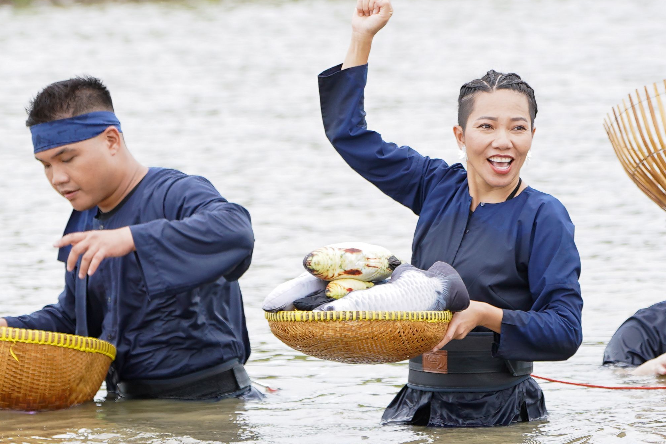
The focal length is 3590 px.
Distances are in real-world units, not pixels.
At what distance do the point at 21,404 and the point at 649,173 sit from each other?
9.78ft

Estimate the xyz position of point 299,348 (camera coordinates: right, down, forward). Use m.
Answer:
(-0.09, 0.35, 10.05)

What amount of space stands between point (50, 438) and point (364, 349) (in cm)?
183

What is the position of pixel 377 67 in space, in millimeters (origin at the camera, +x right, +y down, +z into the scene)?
(354, -1223, 28452)

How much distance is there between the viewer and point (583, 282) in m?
15.8

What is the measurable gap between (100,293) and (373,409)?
45.1 inches

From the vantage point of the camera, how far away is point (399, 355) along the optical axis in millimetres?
9868

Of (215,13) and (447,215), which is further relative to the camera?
(215,13)

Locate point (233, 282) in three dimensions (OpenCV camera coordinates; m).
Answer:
(-0.33, 0.20, 11.90)

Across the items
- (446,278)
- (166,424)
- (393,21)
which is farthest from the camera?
(393,21)

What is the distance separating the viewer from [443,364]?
10779 mm

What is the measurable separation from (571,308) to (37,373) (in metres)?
2.18

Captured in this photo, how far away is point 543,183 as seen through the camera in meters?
19.8

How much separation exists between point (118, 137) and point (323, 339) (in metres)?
1.92

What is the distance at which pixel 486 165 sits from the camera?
10.3 meters

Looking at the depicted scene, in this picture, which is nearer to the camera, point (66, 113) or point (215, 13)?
point (66, 113)

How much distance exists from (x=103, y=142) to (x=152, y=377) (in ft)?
3.46

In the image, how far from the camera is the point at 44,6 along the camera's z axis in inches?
1409

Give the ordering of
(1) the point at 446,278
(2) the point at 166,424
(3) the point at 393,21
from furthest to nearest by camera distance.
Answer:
(3) the point at 393,21 → (2) the point at 166,424 → (1) the point at 446,278

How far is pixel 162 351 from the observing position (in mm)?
11986

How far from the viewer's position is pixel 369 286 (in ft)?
32.7

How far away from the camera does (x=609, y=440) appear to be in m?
11.1

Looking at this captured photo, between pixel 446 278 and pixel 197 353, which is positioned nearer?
pixel 446 278
